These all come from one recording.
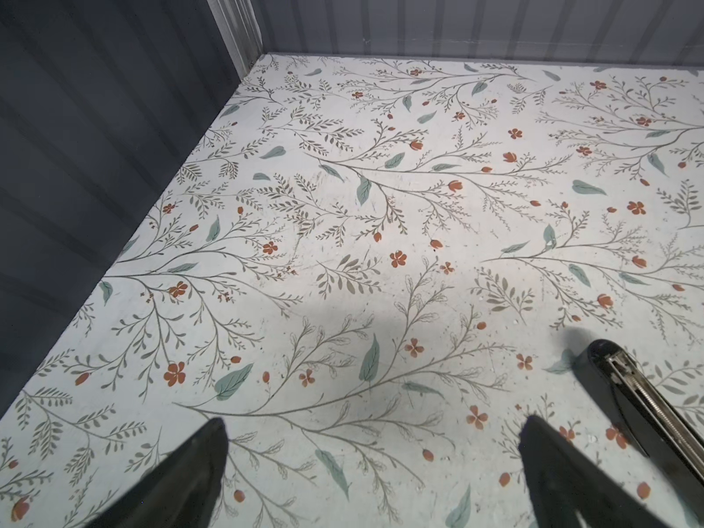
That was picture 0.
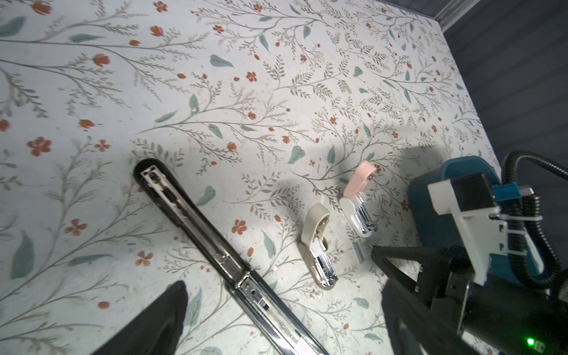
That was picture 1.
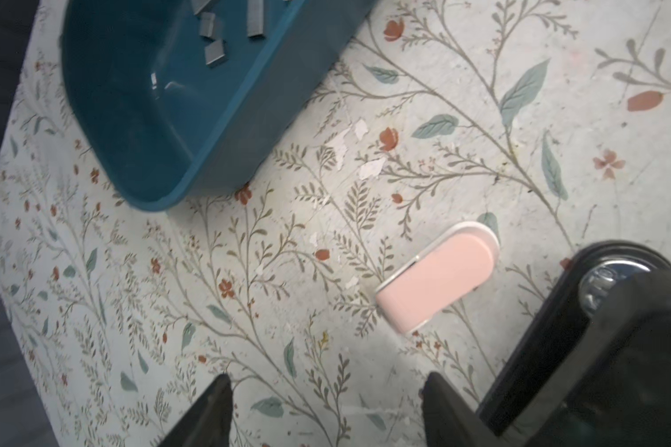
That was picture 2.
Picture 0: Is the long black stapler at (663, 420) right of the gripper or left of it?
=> right
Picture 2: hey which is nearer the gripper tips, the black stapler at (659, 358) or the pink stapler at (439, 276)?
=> pink stapler
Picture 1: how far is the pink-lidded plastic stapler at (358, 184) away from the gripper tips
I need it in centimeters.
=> 18.3
